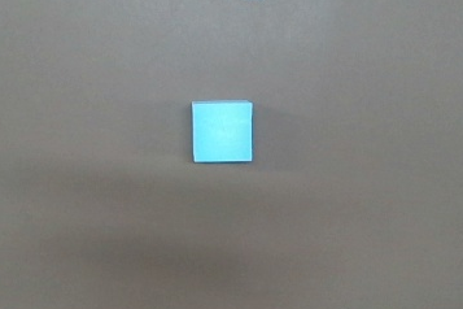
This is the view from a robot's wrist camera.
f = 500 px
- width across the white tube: not in view
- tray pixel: not in frame
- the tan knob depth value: not in the image
